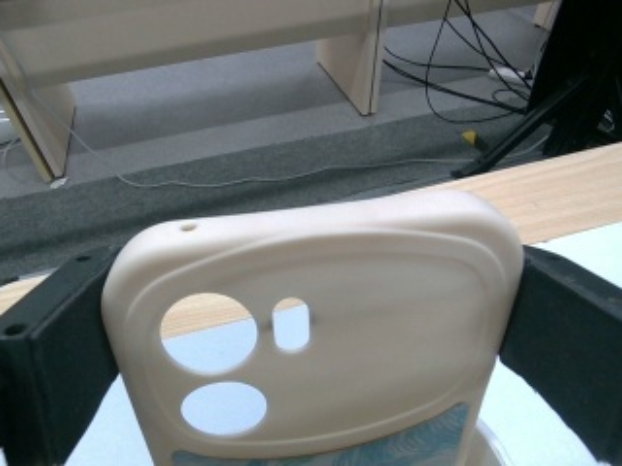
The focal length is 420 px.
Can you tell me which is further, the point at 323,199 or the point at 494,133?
the point at 494,133

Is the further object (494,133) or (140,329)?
(494,133)

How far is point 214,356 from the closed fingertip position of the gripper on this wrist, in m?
0.149

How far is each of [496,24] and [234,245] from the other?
8.591 feet

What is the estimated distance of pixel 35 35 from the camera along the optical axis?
45.54 inches

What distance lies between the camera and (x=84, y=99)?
1.896 meters

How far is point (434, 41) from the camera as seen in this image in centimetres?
207.9

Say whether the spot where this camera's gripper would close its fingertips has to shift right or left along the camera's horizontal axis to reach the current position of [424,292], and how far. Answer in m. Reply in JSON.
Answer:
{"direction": "right", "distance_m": 0.021}

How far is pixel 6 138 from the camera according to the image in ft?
5.375

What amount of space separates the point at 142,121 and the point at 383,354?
1883mm

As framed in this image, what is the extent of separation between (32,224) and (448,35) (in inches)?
78.96

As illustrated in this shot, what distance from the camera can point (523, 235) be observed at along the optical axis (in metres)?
0.335

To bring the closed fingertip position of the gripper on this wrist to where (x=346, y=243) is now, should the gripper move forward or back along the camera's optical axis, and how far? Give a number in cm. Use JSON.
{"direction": "back", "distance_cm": 3.9}

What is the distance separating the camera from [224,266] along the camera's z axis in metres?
0.073

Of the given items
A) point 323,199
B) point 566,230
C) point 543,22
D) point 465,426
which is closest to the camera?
point 465,426

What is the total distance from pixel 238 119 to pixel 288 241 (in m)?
1.745

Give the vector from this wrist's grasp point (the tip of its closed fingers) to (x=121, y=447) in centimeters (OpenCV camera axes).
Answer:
(-9.7, 10.3, 9.3)

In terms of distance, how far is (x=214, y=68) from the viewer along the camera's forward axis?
6.800 ft

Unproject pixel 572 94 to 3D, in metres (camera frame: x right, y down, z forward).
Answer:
(0.738, -0.394, 1.252)

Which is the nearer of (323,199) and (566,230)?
(566,230)

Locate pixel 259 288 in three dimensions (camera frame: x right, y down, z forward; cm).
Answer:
(-0.9, 1.0, 7.6)

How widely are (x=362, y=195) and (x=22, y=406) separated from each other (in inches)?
53.16

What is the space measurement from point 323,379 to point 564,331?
0.045 metres

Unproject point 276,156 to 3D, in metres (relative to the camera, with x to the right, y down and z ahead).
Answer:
(-0.127, -0.279, 1.533)

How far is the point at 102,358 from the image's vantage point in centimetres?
7.7

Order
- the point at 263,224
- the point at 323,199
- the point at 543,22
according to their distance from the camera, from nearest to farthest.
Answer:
the point at 263,224, the point at 323,199, the point at 543,22

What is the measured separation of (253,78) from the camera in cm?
198.5
